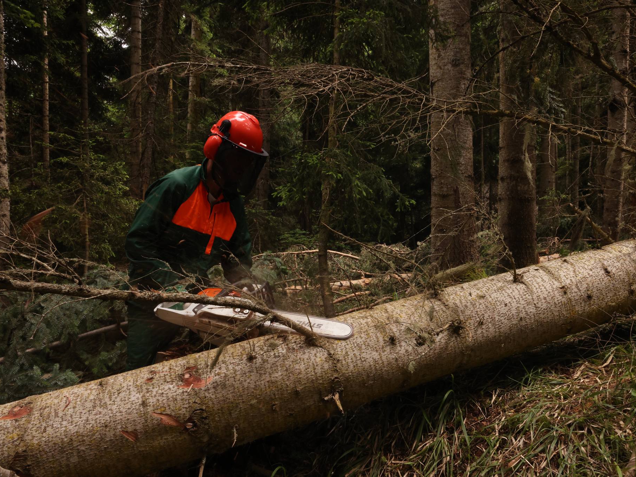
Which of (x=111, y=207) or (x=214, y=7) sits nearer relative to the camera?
(x=111, y=207)

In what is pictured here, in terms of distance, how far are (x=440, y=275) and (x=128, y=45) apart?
10.0 meters

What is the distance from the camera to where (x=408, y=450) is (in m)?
1.94

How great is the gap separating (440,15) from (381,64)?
2.73 feet

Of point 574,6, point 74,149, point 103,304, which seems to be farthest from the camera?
point 74,149

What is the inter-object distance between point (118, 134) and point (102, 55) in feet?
5.60

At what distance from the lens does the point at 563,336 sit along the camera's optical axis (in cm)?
217

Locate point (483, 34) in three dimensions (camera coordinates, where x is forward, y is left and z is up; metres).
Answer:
(5.66, -2.42, 2.99)

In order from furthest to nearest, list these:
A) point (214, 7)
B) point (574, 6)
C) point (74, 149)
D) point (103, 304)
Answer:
point (214, 7), point (74, 149), point (103, 304), point (574, 6)

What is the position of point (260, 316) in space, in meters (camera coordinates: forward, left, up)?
(1.93, 0.28, -0.38)

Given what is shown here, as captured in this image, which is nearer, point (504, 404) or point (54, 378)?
point (504, 404)

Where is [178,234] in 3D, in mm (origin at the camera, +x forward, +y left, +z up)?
(2665, 927, 29)

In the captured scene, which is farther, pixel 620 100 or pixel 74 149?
pixel 74 149

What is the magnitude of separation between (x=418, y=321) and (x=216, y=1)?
17.1ft

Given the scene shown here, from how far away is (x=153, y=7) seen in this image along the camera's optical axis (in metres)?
9.68

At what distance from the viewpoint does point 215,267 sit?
2885 mm

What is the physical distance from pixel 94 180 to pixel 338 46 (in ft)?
11.2

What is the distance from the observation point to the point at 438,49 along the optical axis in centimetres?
337

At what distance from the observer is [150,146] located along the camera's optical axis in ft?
25.0

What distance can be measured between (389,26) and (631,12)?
6.68 feet

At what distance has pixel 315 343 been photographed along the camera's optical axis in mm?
1929

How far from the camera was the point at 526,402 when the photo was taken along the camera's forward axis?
1.90 meters

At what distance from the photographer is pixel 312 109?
5052mm
